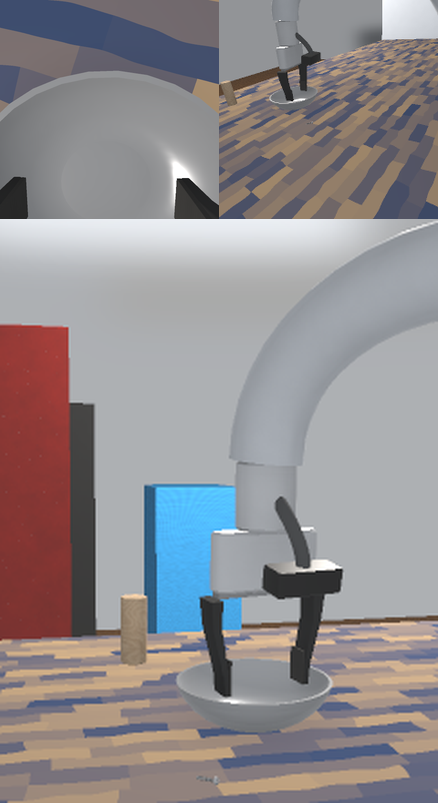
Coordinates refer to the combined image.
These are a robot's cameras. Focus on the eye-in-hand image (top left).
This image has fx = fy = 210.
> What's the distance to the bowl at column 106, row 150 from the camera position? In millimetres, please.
I'd estimate 143 millimetres.
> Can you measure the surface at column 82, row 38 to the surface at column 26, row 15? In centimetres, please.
3.7 centimetres
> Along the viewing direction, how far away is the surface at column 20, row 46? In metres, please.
Close to 0.133 metres.
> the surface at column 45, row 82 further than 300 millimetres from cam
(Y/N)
N
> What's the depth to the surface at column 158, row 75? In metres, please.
That's 0.139 metres.
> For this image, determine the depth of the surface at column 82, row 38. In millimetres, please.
About 133 millimetres.
